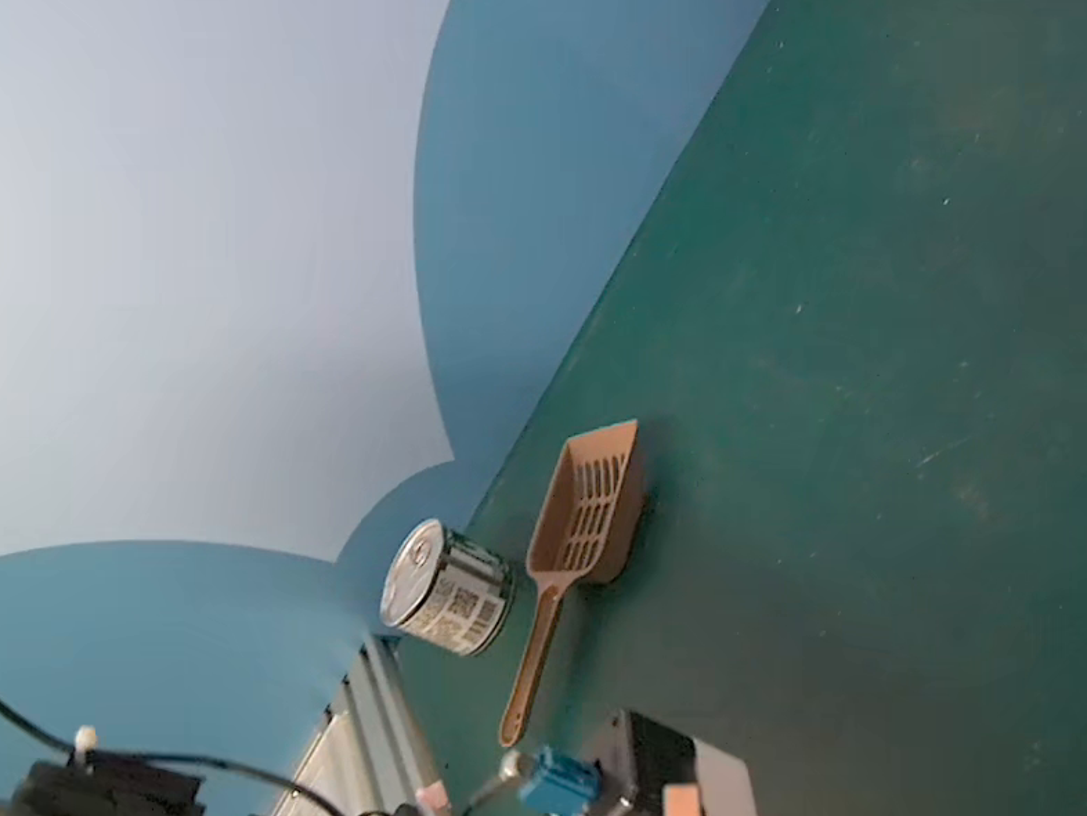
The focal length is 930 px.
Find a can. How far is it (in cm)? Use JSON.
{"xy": [444, 591], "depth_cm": 63.7}
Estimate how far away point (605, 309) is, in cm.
74.7
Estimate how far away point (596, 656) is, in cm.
55.7
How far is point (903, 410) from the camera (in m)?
0.45
